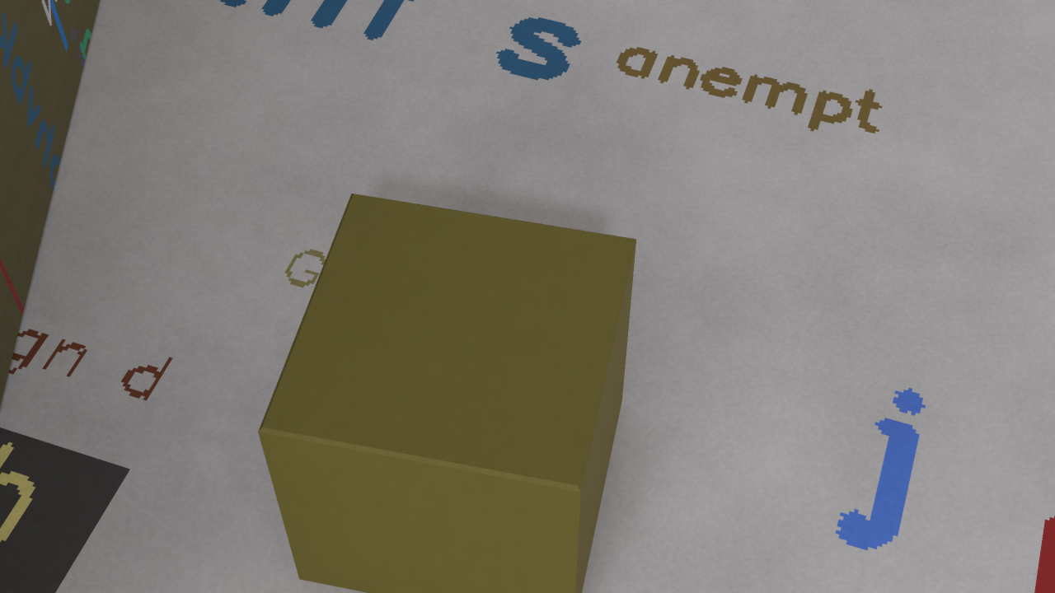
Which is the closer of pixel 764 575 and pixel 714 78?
pixel 764 575

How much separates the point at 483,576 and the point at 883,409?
7.9 centimetres

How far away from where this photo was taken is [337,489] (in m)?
0.20

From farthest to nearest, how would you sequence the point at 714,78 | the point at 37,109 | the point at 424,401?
the point at 714,78 > the point at 37,109 > the point at 424,401

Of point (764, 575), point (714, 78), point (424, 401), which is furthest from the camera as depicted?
point (714, 78)

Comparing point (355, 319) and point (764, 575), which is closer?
point (355, 319)

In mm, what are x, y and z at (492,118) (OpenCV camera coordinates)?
(-7, -36, 288)

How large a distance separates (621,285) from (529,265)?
14 mm

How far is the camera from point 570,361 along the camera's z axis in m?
0.20

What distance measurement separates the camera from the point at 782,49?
300 millimetres

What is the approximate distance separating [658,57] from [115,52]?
11.4cm

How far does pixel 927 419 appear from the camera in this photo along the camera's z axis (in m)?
0.24

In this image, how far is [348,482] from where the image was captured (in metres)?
0.20

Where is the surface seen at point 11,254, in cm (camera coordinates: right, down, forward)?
(-9.1, -0.7, 25.1)

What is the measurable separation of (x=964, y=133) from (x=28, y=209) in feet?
0.59

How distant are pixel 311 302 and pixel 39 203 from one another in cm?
9.0

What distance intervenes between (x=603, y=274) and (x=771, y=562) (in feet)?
0.19

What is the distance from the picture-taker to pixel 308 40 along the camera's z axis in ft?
0.99

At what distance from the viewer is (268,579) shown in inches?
8.85

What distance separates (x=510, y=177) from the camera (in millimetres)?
278

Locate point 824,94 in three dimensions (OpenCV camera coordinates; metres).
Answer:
(0.061, -0.041, 0.292)

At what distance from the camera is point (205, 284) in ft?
0.86

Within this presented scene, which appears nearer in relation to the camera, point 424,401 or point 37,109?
point 424,401
